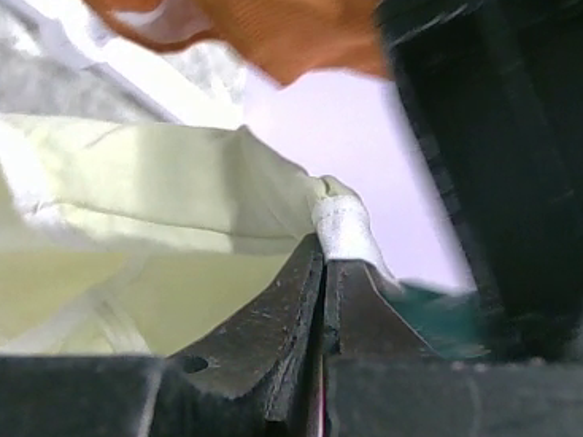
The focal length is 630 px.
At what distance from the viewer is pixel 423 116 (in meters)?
0.128

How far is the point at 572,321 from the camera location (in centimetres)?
12.1

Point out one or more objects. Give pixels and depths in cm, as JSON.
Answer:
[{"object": "underwear", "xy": [70, 226], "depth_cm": 18.4}]

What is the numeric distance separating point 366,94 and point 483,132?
1.667 ft

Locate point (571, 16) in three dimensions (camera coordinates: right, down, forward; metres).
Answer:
(0.054, -0.039, 0.113)

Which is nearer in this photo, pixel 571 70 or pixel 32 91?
pixel 571 70

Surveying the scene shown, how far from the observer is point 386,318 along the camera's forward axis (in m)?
0.095

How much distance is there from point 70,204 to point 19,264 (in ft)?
0.097

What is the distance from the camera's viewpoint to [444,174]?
12.8 cm

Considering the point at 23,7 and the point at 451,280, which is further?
the point at 451,280

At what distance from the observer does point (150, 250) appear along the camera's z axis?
7.25 inches

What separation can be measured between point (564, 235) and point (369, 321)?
51 millimetres

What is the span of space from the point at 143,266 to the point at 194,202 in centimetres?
2.4

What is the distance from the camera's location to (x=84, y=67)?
1.483 ft

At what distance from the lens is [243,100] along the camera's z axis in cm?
66.2

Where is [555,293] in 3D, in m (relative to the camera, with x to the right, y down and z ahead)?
(0.053, 0.015, 0.122)

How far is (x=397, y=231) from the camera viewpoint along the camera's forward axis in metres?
0.566

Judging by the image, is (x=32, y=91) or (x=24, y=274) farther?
(x=32, y=91)
